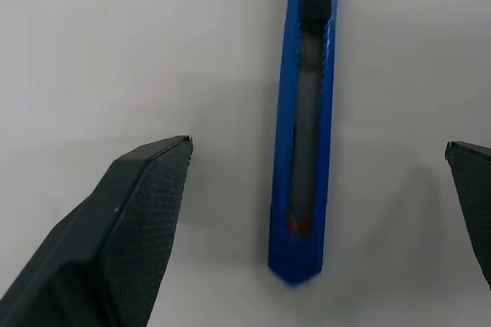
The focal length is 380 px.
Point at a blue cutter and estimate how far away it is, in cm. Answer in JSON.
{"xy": [307, 65], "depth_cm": 11.0}
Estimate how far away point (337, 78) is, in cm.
11.8
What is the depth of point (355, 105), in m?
0.12
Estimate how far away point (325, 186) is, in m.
0.10
